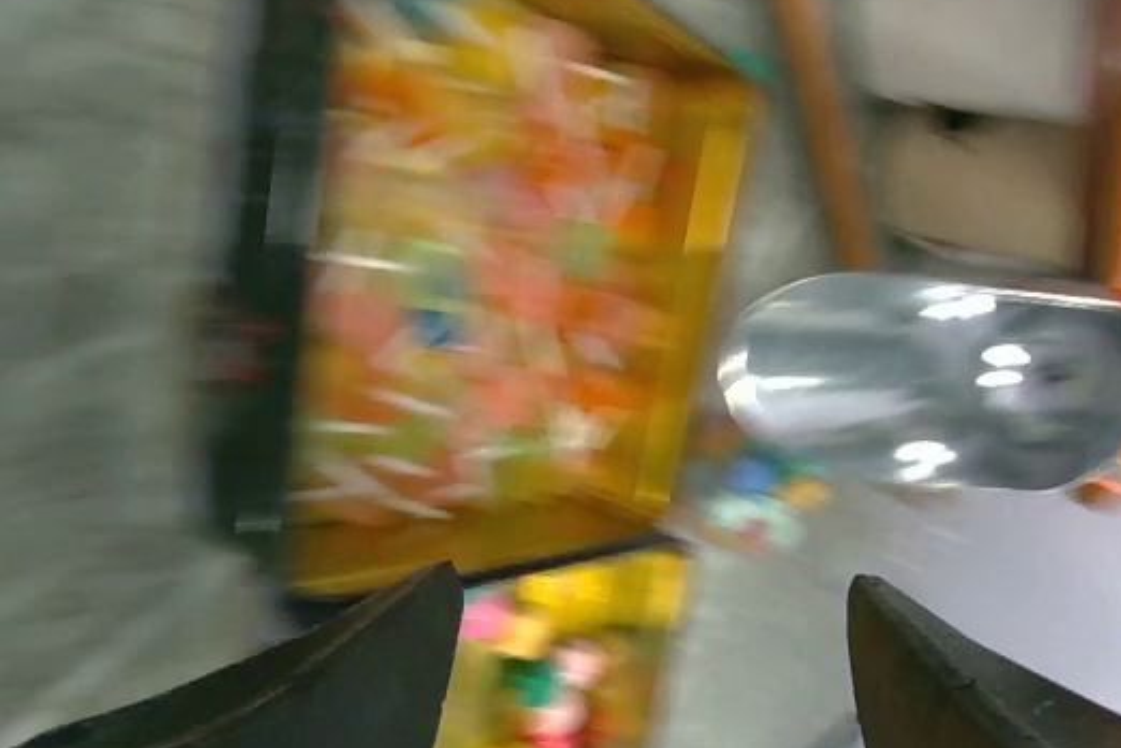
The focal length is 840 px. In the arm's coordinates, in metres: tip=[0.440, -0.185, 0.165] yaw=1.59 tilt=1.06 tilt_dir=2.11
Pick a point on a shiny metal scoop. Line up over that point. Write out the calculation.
Shiny metal scoop: pixel (924, 381)
Going straight down, the gripper lands at: (304, 462)
Error right in the image ≈ 0.107 m
Error up in the image ≈ 0.012 m
Image right, in the arm's axes = (cos(yaw), sin(yaw)) = (cos(1.59), sin(1.59)) = (-0.019, 1.000)
Image up, in the arm's axes = (-sin(yaw), cos(yaw)) = (-1.000, -0.019)
Move = error right × image right + error up × image up = 0.107 × (-0.019, 1.000) + 0.012 × (-1.000, -0.019) = (-0.014, 0.107) m
Target = tip + move = (0.440, -0.185) + (-0.014, 0.107) = (0.426, -0.078) m
Length of the move = √((-0.014)² + 0.107²) = 0.108 m
Lined up before the move (within 0.02 m)? 0.108 ≥ 0.02, so no
